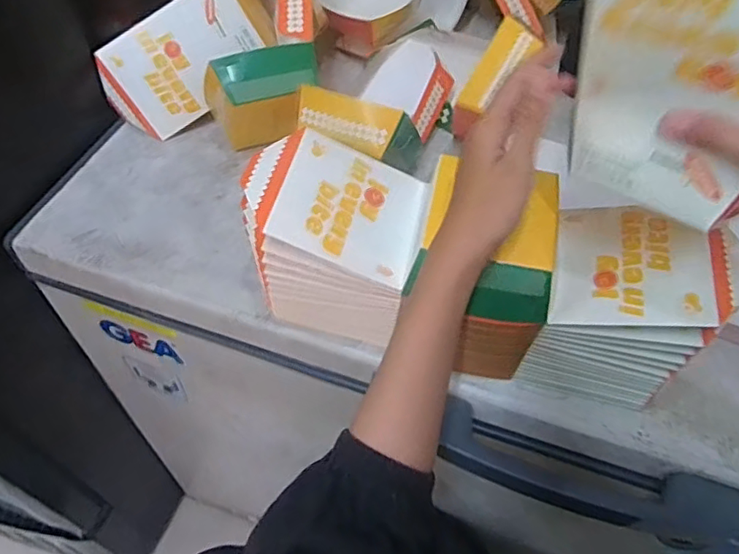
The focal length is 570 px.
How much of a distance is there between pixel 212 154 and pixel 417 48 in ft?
0.926

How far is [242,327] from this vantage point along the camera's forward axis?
0.531m

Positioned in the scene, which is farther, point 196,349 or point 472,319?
point 196,349

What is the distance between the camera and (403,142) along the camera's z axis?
1.773 feet

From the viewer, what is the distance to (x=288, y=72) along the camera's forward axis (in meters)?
0.573

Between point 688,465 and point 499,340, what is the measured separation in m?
0.188

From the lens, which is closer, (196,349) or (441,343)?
(441,343)

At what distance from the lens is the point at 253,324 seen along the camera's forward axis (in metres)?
0.524

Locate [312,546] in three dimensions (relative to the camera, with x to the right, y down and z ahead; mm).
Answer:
(-30, 144, 307)

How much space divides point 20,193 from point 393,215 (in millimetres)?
430

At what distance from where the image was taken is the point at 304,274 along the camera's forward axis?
437mm

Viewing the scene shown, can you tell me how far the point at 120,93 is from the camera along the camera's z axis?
0.624m

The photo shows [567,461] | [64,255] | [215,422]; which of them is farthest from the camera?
[215,422]

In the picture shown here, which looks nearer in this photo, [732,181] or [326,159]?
[732,181]

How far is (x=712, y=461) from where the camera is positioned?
0.452m

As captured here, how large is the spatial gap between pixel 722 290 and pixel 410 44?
18.72 inches

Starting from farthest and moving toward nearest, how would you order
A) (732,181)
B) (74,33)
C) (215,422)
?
(215,422) > (74,33) > (732,181)

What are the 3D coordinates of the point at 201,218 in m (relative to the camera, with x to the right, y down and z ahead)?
(-0.172, -0.060, 0.593)

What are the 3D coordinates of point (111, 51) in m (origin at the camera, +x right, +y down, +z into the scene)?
(-0.269, -0.235, 0.604)

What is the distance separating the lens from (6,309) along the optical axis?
61.0 cm

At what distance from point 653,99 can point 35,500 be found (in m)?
0.842

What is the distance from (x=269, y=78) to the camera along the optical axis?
56.5 cm

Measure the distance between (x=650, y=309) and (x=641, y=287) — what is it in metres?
0.017
